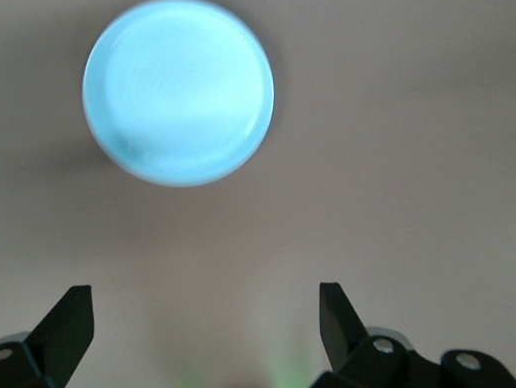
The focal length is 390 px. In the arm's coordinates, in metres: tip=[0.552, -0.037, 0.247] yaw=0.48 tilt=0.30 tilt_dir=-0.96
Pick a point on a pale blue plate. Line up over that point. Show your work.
Pale blue plate: at (179, 83)
Where the gripper would land: (208, 110)
Gap right in the picture ≈ -0.027 m
Gap up in the picture ≈ 0.029 m
Picture right, in the arm's axes = (cos(yaw), sin(yaw)) = (cos(0.48), sin(0.48)) = (0.887, 0.462)
Picture up, in the arm's axes = (-sin(yaw), cos(yaw)) = (-0.462, 0.887)
Move = gap right × picture right + gap up × picture up = -0.027 × (0.887, 0.462) + 0.029 × (-0.462, 0.887) = (-0.037, 0.013) m
Goal = tip + move = (0.552, -0.037) + (-0.037, 0.013) = (0.515, -0.024) m
Length of the move = √((-0.037)² + 0.013²) = 0.039 m
Lined up already (within 0.02 m)? 0.039 ≥ 0.02, so no
